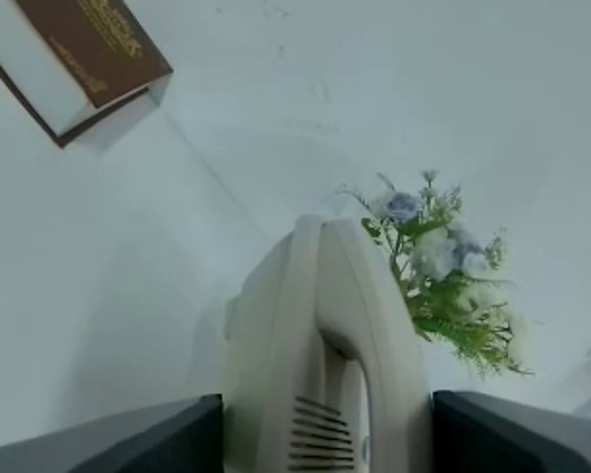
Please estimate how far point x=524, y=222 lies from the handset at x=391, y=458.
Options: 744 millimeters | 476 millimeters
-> 744 millimeters
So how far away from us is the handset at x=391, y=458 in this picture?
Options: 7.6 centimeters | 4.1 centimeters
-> 7.6 centimeters
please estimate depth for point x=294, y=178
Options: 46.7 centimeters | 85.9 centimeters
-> 46.7 centimeters
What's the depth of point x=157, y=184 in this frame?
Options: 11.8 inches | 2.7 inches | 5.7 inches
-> 11.8 inches
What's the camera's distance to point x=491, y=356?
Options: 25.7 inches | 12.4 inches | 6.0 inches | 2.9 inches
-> 12.4 inches
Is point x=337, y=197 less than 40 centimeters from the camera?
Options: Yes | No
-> No
